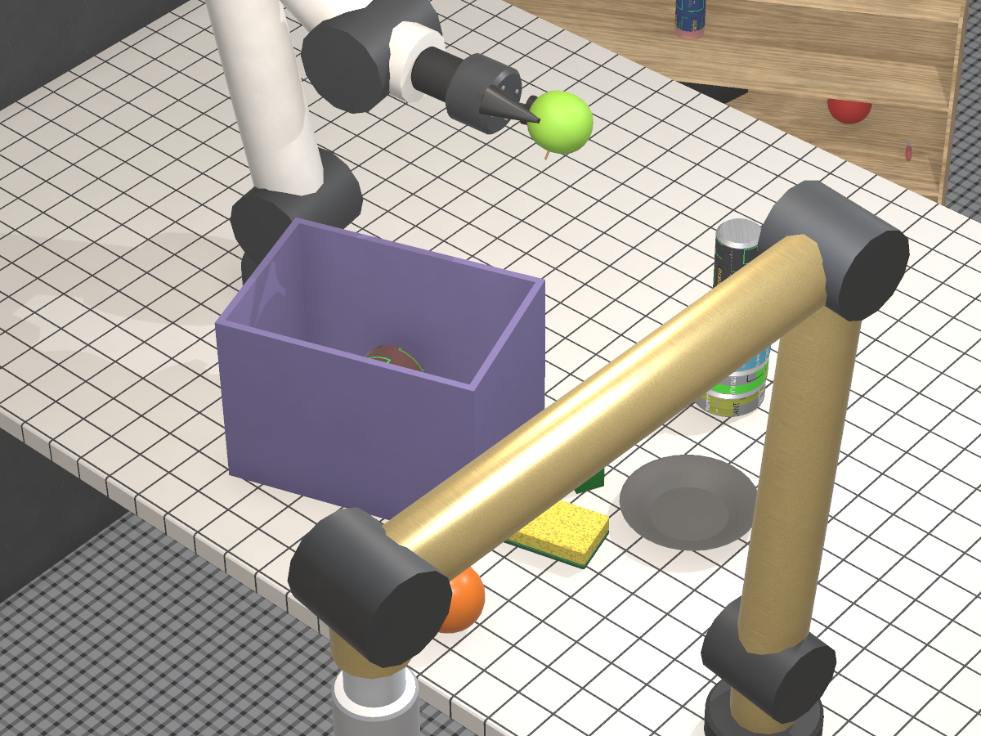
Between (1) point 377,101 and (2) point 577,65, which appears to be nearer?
(1) point 377,101

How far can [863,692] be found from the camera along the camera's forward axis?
2.870 metres

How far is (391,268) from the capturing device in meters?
3.107

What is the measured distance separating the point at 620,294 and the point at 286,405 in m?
0.526

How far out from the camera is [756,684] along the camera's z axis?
271.6 centimetres

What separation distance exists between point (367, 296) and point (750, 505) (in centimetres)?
48.9

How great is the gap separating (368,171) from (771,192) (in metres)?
0.511

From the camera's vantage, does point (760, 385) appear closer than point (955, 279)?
Yes

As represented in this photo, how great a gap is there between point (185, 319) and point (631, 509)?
0.627m

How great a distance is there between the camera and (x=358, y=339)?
319.7 centimetres

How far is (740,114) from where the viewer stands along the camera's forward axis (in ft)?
11.977

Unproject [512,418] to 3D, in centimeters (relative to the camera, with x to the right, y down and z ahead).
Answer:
(2.4, 5.5, 304.9)

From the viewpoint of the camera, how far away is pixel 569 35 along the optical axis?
149.45 inches

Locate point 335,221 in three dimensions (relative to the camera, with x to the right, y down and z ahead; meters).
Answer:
(-0.182, -0.173, 3.299)

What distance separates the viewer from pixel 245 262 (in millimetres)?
3366

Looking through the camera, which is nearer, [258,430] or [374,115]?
[258,430]

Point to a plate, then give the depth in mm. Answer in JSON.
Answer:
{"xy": [688, 502], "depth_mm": 3083}

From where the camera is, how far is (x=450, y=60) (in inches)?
119.70
